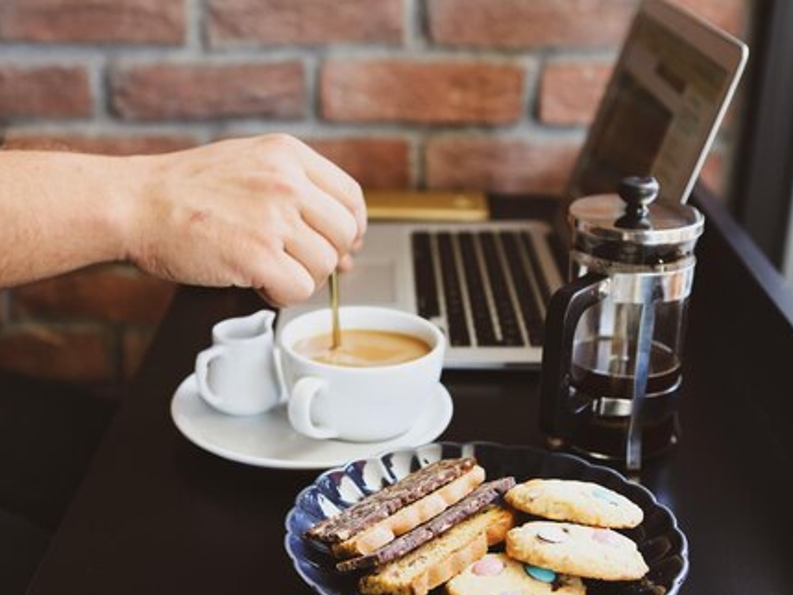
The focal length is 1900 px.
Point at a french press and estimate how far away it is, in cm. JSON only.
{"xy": [618, 326], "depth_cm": 126.0}
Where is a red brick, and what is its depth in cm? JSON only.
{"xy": [422, 91], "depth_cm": 171.2}
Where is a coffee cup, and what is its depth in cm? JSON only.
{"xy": [359, 372], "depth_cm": 116.2}
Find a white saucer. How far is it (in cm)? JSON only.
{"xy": [281, 438], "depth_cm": 120.2}
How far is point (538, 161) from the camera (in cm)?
174.4
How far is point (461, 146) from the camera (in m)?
1.74
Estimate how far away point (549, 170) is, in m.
1.75
